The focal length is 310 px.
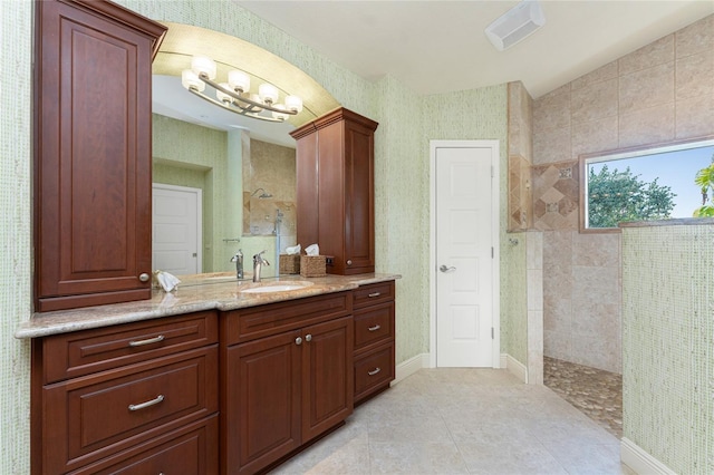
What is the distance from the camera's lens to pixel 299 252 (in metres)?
2.60

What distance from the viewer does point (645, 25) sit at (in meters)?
2.43

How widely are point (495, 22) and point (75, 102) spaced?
8.20ft

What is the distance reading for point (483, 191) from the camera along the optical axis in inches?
123

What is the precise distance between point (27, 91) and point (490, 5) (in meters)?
2.48

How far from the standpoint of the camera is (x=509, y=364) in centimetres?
303

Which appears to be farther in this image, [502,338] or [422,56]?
[502,338]

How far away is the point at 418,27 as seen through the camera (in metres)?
2.18

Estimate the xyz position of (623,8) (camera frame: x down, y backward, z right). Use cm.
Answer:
(-162, -216, 188)

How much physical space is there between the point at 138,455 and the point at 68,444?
246 millimetres

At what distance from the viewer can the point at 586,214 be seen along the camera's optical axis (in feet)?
10.4

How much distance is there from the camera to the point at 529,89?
10.7 ft

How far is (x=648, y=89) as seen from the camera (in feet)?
9.07

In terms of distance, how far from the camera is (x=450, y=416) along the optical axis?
7.18 feet

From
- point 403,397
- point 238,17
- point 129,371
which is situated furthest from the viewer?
point 403,397

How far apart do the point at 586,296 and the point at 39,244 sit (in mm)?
4113

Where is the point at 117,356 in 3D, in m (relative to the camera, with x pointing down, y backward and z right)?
(0.44, -1.14, -0.89)

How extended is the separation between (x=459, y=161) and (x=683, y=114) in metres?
1.83

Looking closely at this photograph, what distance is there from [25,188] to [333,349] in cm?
160

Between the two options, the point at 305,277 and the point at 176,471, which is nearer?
the point at 176,471

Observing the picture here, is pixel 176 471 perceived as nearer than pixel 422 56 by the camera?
Yes

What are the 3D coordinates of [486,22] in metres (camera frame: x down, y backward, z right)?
(-1.52, -2.16, 0.92)

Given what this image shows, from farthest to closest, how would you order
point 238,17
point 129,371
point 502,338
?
point 502,338
point 238,17
point 129,371
